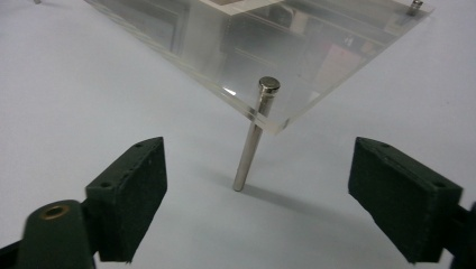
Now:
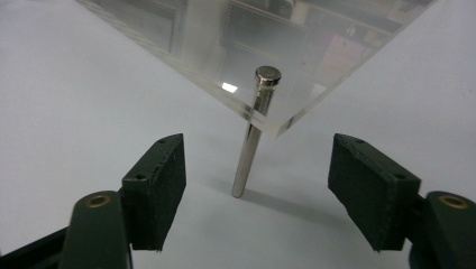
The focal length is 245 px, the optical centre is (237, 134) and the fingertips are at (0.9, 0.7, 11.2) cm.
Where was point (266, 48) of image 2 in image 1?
[265, 55]
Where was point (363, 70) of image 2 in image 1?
[354, 80]
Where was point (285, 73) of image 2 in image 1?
[284, 81]
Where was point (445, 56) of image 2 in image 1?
[427, 71]
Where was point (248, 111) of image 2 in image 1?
[252, 113]
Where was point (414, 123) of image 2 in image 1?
[398, 130]
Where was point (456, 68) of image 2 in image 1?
[436, 82]
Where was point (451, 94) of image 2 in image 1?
[431, 105]
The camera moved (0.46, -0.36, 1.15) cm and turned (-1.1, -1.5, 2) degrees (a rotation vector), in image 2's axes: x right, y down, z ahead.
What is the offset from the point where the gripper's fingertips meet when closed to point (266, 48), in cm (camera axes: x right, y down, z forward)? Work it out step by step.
In image 1: (265, 55)
Lens distortion: small
Corrected for the turn = (265, 55) rotated by (1.1, 1.5, -2) degrees = (269, 48)
Parallax in x = 269 - 266 = 3 px, too small to triangulate
Estimated depth ≈ 18.0 cm
Right of the camera = (x - centre x) · depth / focal length = (266 - 237) · 18.0 / 245 = 2.1 cm
Down from the camera = (y - centre y) · depth / focal length = (48 - 134) · 18.0 / 245 = -6.3 cm
From the fingertips = (right, down, depth) - fingertips = (2.1, -6.3, 18.0) - (0.9, 0.7, 11.2) = (1.2, -7.0, 6.8) cm
Between the fingers? no
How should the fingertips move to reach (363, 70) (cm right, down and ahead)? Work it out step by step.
In image 1: (354, 80)
Lens distortion: small
Corrected for the turn = (354, 80) rotated by (1.1, 1.5, -2) degrees = (360, 70)
Parallax in x = 360 - 363 = -3 px, too small to triangulate
Estimated depth ≈ 16.5 cm
Right of the camera = (x - centre x) · depth / focal length = (363 - 237) · 16.5 / 245 = 8.5 cm
Down from the camera = (y - centre y) · depth / focal length = (70 - 134) · 16.5 / 245 = -4.3 cm
From the fingertips = (right, down, depth) - fingertips = (8.5, -4.3, 16.5) - (0.9, 0.7, 11.2) = (7.6, -5.0, 5.3) cm
Between the fingers? no
